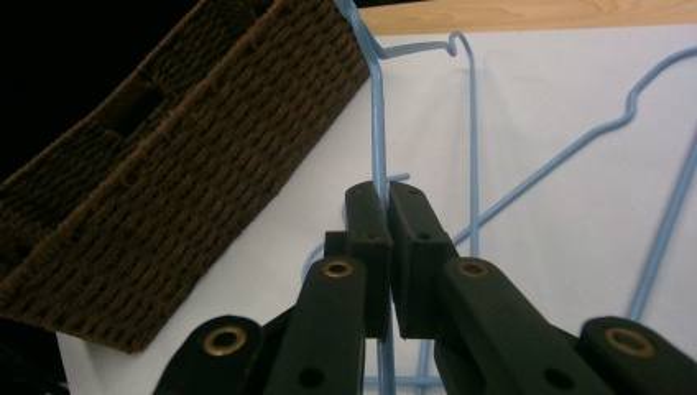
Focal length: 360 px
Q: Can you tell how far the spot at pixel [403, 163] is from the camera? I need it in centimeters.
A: The spot at pixel [403, 163] sits about 29.6 cm away.
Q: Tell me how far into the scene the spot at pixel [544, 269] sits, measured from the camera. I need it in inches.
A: The depth is 7.8 in.
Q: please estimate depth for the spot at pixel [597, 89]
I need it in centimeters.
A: Somewhere near 24.9 cm.
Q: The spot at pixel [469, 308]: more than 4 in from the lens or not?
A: no
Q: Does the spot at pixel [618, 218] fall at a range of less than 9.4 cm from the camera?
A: no
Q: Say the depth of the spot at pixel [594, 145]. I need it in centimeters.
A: Roughly 22.7 cm.
